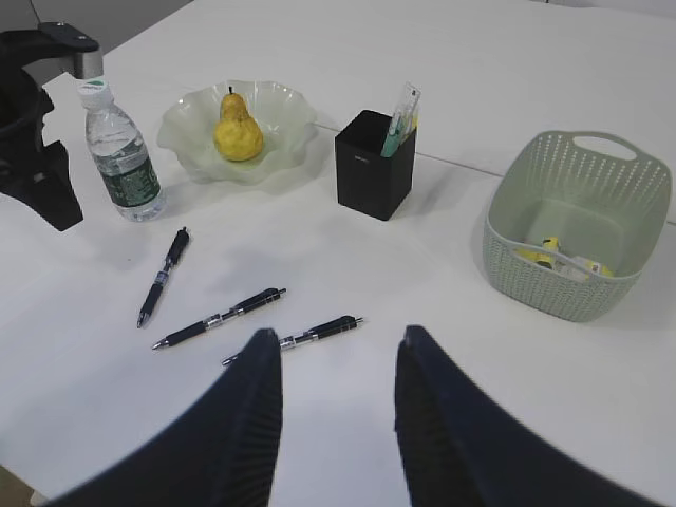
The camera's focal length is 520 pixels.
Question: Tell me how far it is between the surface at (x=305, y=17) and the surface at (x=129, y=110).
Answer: Just about 16.9 inches.

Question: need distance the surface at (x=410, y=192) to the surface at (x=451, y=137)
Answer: It's about 5.4 inches.

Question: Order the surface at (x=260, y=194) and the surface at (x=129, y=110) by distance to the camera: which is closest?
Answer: The surface at (x=260, y=194).

